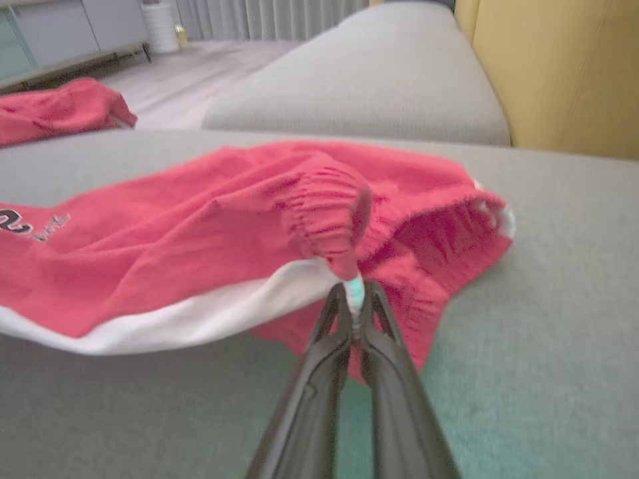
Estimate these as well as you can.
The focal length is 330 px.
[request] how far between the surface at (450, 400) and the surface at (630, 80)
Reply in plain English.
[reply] Approximately 469 mm.
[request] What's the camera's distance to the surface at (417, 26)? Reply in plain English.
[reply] Maybe 1187 mm.
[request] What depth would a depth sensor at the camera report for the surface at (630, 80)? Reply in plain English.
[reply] Around 360 mm.
